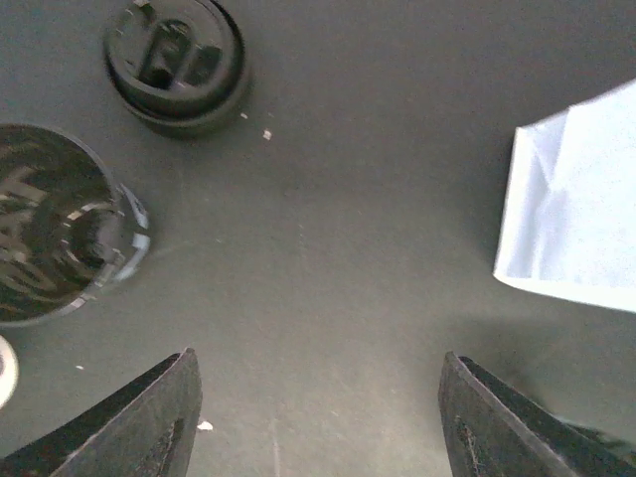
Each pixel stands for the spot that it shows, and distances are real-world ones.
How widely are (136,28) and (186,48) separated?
0.096 ft

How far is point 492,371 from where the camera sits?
0.281 m

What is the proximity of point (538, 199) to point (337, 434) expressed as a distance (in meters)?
0.209

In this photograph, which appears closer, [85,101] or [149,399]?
[149,399]

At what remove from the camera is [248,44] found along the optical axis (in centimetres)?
27.5

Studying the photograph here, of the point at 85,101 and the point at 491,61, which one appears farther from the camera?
the point at 491,61

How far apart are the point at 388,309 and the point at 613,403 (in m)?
0.189

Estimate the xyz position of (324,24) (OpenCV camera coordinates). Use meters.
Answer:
(0.004, -0.158, 0.281)

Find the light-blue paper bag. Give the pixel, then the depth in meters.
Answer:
(576, 209), 0.212 meters

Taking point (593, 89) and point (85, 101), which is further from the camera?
point (593, 89)

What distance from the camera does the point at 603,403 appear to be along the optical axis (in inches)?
11.38

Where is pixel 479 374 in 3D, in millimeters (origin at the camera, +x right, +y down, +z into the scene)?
(33, 27, 79)

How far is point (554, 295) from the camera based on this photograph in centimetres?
26.5

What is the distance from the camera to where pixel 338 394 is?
0.268 metres

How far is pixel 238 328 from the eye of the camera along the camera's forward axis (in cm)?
26.3

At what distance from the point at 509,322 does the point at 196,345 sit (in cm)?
22.3

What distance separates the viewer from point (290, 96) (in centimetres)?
27.6

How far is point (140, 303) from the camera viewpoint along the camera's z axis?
0.257 m
